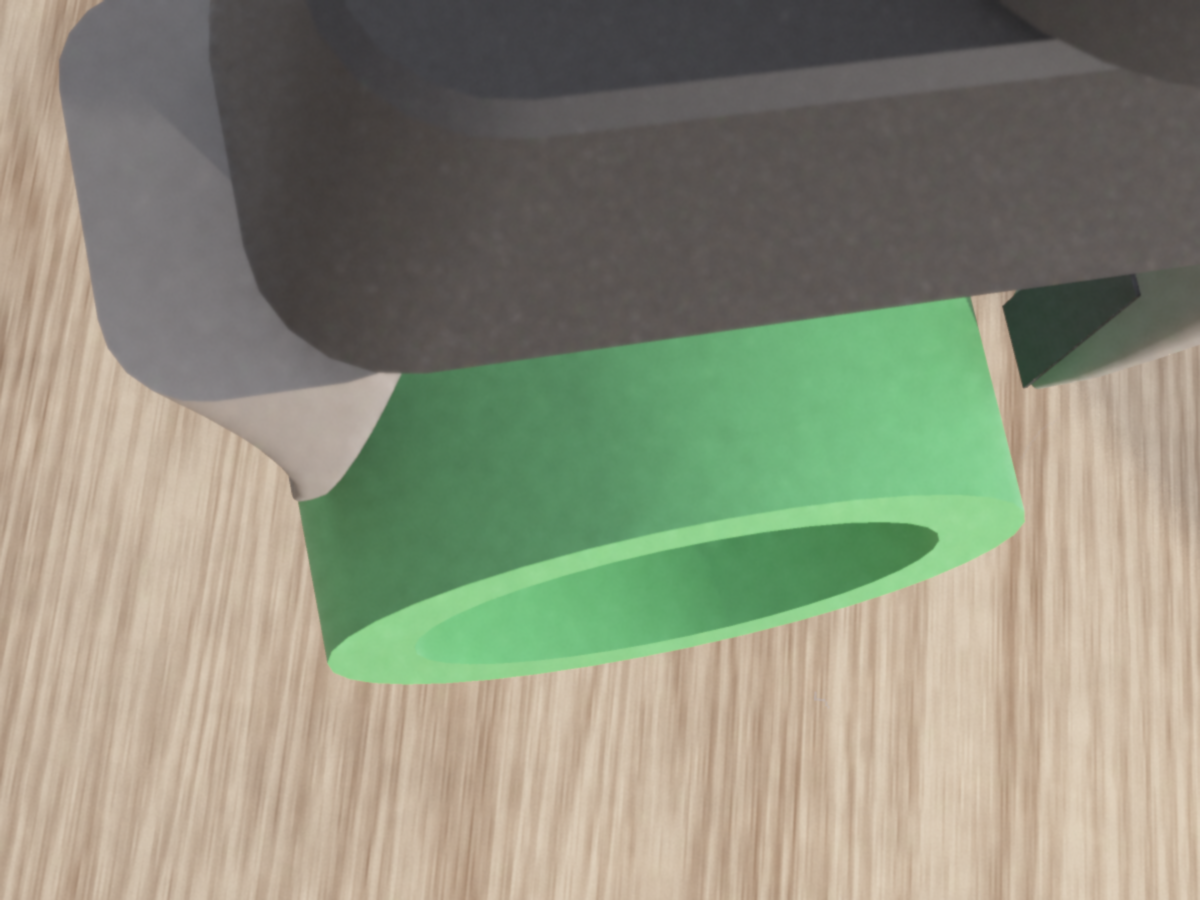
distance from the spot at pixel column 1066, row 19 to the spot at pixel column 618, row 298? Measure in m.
0.053 meters.

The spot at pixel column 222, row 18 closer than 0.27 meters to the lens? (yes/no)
Yes.

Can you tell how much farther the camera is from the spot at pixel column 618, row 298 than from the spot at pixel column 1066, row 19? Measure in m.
0.039 meters.

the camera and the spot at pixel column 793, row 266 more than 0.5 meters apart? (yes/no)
No.

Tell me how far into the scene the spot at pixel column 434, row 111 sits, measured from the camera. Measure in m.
0.171 meters.

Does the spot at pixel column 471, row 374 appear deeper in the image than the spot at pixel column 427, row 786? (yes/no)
No.

